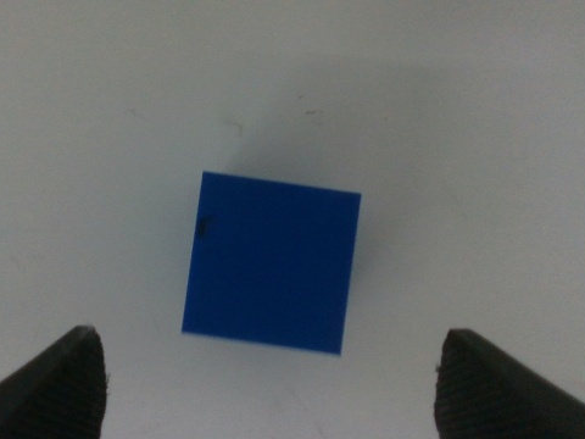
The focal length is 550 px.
Report fingertip-to-blue cube range.
Answer:
Distance is 0.061m.
